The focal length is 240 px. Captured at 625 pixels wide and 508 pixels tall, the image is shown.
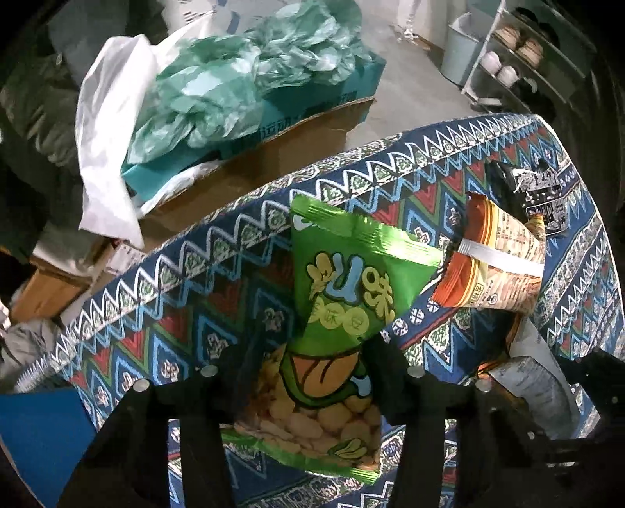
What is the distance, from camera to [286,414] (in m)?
0.079

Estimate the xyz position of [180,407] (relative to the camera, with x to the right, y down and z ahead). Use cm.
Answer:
(-4.3, 4.7, 5.9)

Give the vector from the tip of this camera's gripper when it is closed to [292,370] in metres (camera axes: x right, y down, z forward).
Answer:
(-0.007, 0.008, -0.042)

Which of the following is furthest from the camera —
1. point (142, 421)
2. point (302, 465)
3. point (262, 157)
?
point (262, 157)

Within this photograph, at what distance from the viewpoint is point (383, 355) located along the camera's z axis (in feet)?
0.275

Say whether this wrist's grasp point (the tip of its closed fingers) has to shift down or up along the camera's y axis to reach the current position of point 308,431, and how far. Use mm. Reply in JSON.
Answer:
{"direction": "down", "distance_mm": 29}

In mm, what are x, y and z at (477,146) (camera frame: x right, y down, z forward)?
(146, -103, 155)

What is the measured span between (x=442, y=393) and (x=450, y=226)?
4.94 inches

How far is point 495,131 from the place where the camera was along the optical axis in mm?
159

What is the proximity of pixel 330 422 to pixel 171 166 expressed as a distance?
0.765 feet

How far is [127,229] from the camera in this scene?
202 millimetres

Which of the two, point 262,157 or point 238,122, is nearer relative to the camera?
point 238,122

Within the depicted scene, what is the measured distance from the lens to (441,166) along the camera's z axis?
5.83 inches

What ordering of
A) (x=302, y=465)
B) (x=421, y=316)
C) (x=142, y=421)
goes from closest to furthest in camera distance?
1. (x=142, y=421)
2. (x=302, y=465)
3. (x=421, y=316)

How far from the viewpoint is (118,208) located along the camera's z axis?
0.185m

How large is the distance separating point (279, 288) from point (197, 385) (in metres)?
0.074

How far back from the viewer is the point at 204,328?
4.91 inches

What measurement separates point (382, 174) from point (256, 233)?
0.085 metres

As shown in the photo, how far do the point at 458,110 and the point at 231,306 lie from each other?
42.12 inches

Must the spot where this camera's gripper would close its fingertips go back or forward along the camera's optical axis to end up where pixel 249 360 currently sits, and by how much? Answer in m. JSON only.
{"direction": "back", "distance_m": 0.047}

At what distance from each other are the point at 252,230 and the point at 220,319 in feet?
0.176

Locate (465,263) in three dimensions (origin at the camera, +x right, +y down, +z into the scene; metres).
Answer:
(0.097, 0.000, 0.128)

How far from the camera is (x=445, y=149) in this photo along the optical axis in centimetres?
14.9

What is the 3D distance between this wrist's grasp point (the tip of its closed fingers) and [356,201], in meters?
0.077

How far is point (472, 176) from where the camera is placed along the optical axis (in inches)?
6.07

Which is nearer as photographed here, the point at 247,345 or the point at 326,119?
the point at 247,345

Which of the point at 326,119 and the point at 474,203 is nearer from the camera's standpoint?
the point at 474,203
